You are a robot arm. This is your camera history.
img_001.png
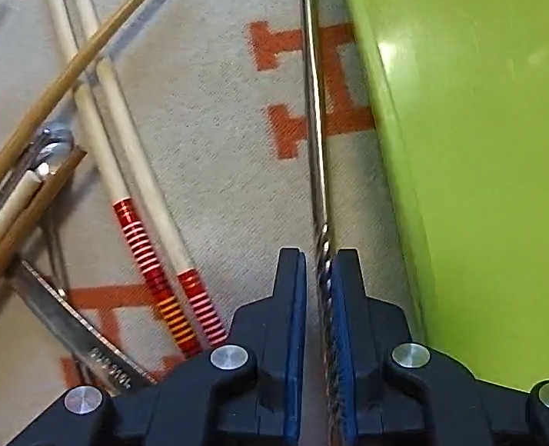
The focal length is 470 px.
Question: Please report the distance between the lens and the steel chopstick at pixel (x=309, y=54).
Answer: 128 millimetres

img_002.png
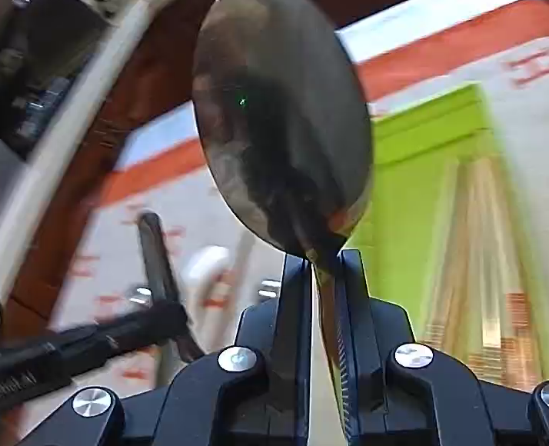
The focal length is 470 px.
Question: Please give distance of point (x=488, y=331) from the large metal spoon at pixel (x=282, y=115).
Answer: 244 millimetres

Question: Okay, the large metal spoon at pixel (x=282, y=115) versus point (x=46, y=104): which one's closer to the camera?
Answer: the large metal spoon at pixel (x=282, y=115)

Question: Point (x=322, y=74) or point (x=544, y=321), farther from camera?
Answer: point (x=544, y=321)

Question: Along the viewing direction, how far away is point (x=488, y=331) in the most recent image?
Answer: 272 millimetres

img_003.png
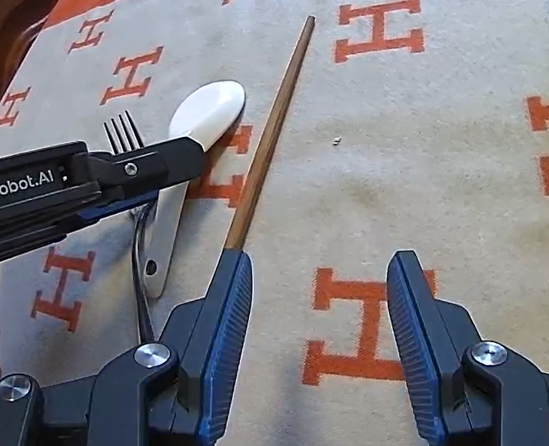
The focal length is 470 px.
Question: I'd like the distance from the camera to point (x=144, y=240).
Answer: 230 millimetres

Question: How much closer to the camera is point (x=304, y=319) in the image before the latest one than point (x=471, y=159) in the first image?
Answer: 23 millimetres

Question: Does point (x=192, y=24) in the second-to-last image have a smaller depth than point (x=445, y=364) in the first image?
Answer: no

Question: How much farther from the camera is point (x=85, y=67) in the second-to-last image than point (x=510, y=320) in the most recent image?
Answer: 870 millimetres

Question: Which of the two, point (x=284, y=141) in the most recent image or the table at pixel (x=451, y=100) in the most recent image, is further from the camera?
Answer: point (x=284, y=141) in the most recent image

